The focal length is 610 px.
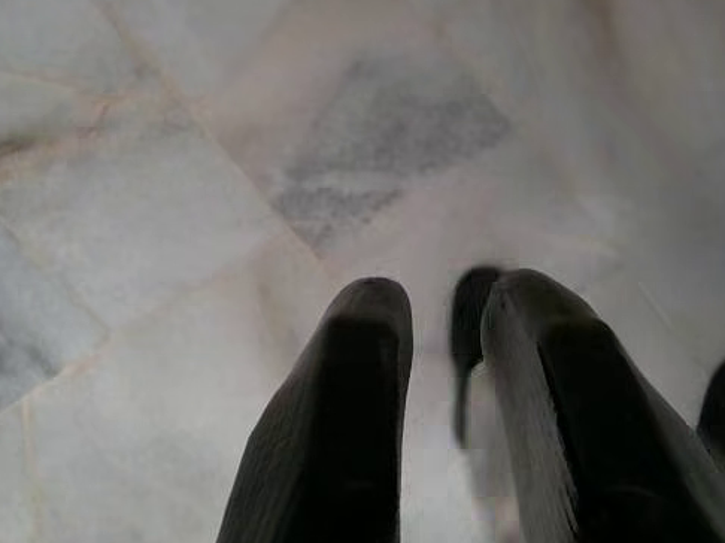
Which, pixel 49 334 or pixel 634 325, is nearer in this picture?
pixel 634 325

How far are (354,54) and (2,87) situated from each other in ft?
1.337

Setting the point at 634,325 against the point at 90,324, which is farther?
the point at 90,324

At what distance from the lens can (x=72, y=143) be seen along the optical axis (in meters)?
0.708

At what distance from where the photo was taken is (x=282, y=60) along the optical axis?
2.193 feet

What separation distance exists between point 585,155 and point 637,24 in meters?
0.149

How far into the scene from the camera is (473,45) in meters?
0.639

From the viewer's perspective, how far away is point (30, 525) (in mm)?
734

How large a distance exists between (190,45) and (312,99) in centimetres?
15.2

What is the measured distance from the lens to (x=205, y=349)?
2.287 feet

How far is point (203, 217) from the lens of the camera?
2.263 feet

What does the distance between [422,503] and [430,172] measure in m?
0.361

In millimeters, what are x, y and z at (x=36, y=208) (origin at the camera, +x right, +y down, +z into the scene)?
(-372, -73, 718)

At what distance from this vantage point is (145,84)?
0.692m

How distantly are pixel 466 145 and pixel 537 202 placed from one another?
0.321 feet

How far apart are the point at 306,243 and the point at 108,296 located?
9.32 inches

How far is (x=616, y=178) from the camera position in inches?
24.59

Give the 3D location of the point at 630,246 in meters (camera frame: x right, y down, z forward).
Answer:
(0.284, -0.026, 0.626)

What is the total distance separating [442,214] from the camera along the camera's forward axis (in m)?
0.652

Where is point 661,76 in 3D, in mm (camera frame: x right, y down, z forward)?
(315, -206, 614)
